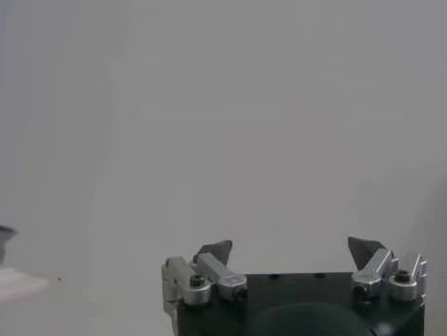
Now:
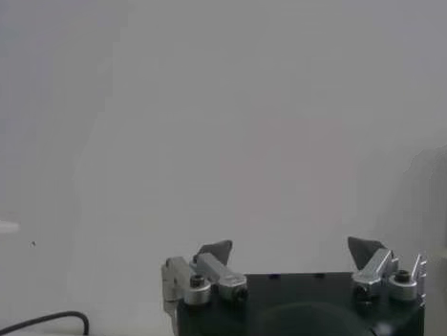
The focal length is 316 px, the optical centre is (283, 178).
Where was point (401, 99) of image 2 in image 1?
[423, 126]
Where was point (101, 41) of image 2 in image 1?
[128, 82]
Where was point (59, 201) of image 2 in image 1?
[86, 238]
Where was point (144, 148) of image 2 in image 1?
[168, 184]
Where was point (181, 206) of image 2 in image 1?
[204, 240]
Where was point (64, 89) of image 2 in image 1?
[93, 128]
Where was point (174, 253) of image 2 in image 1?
hidden
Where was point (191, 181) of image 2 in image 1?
[214, 215]
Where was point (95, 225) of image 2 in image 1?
[120, 261]
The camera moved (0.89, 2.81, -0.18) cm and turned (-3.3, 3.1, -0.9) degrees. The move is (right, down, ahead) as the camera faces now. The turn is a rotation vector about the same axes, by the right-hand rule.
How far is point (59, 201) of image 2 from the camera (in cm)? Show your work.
Same point in image 1: (86, 238)
Lens distortion: small
Without the rotation = (86, 238) rotated by (3.3, -3.1, 0.9) degrees = (63, 218)
Disparity in y = 218 − 201 = 17 px
Pixels from centre = 218 − 178 = 40 px
Depth = (focal length × move down − pixels from centre × move ahead) / disparity = (316 × 2.81 − 40 × (-0.18)) / 17 = (887.96 − (-7.2)) / 17 = 895.16 / 17 = 52.7 cm
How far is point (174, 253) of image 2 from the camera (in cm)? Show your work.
Same point in image 1: hidden, so can't triangulate
Depth ≈ 55.8 cm
